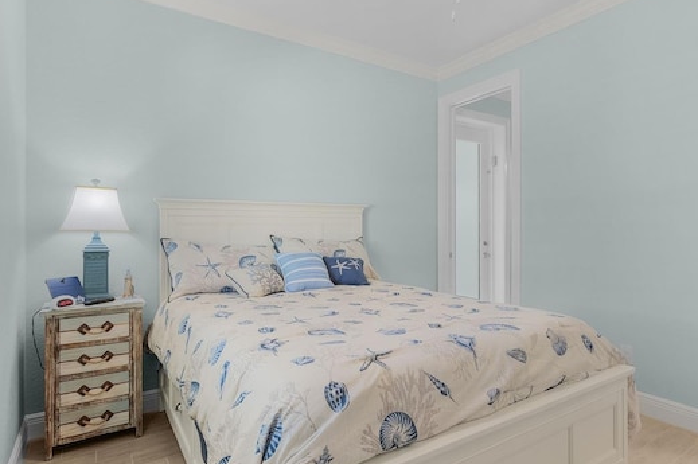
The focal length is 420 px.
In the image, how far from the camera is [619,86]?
2.69m

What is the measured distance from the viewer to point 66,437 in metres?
2.16

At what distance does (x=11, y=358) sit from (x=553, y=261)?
3276 mm

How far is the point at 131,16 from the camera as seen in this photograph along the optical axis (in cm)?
272

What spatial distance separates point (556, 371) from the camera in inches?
61.1

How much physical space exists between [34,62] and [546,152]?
338 cm

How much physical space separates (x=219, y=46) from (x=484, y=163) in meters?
3.10

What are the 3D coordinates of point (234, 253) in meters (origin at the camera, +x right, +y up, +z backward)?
(-0.73, -0.14, -2.75)

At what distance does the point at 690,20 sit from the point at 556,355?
2.20 m

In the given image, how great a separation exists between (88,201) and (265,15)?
180 centimetres

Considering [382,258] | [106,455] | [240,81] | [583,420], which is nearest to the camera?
[583,420]

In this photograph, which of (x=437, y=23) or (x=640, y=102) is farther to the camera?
(x=437, y=23)

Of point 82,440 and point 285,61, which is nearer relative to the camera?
point 82,440

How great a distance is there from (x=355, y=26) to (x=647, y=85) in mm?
2051

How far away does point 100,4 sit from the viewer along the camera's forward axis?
2.63 m

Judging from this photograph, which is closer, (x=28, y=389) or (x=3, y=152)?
(x=3, y=152)

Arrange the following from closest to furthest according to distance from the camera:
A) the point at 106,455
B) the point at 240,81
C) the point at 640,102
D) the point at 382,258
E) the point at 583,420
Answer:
the point at 583,420 → the point at 106,455 → the point at 640,102 → the point at 240,81 → the point at 382,258

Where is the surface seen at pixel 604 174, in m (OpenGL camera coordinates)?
(1.73, 0.39, -2.78)

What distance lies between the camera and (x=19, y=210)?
7.37 feet

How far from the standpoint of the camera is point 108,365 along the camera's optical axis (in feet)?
7.43

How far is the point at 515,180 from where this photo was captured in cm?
337

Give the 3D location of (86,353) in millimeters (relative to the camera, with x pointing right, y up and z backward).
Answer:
(-1332, -615, -2211)

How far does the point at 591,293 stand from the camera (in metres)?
2.85
